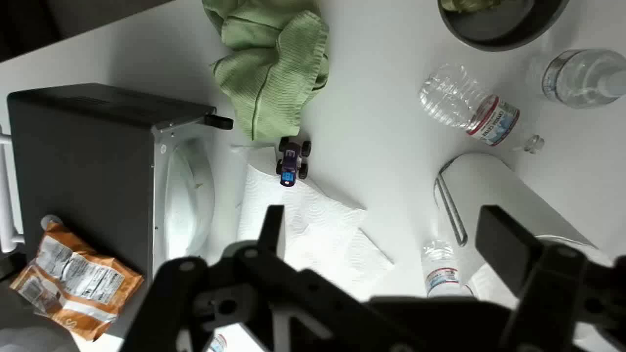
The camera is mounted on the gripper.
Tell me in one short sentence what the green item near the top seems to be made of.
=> It seems to be made of soft fabric.
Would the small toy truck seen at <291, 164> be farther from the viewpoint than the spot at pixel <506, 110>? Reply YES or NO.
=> YES.
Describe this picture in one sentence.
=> A black robot gripper is over a white surface scattered with a green cloth, a small toy truck, white paper towels, clear plastic bottles, a dark pan or bowl, an orange packet and a black box-shaped appliance.
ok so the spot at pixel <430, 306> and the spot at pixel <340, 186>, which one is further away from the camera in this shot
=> The spot at pixel <340, 186>.
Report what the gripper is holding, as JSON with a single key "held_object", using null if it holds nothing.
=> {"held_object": null}
